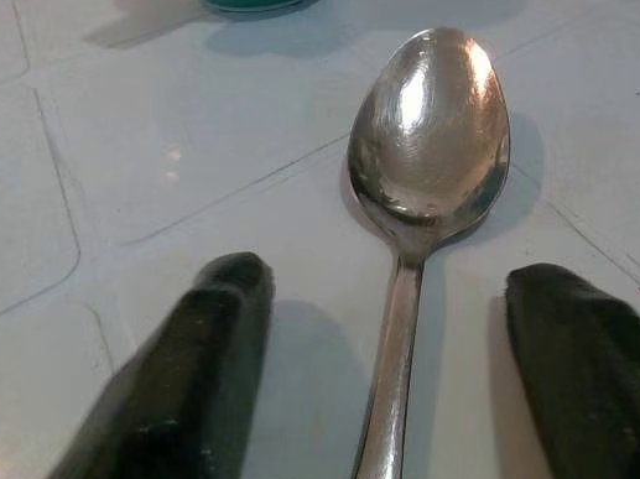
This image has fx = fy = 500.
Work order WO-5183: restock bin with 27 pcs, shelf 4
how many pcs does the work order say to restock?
27 pcs
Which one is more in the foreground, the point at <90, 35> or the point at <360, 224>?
The point at <360, 224>.
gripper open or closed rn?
It's open, with a clear gap between the fingers.
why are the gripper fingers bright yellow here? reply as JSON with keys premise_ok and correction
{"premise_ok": false, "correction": "The gripper fingers are dark, close to black, not bright yellow."}
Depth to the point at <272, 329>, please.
4.2 in.
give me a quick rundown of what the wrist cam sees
A shiny metal spoon lies on a pale surface marked with thin dark lines, with its bowl pointing away from the camera. Two dark gripper fingers come in from the bottom, one on each side of the handle. Part of something green is cut off at the top edge.
